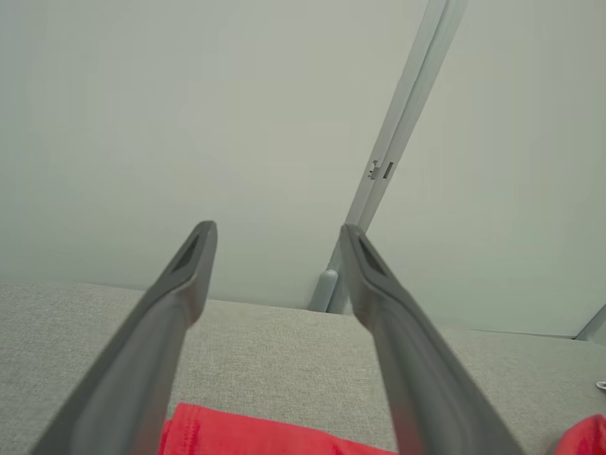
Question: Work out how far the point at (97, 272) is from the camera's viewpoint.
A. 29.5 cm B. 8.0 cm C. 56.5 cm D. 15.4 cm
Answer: C

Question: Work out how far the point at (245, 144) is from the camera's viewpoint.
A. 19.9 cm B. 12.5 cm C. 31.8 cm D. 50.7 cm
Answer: D

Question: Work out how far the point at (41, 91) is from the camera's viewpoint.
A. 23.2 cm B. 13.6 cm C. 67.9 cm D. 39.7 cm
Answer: D

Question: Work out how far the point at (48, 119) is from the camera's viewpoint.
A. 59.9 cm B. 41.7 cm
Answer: B

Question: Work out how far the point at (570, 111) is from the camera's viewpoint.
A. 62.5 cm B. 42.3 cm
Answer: A

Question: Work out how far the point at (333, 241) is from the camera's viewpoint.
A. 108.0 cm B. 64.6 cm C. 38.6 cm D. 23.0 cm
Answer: B

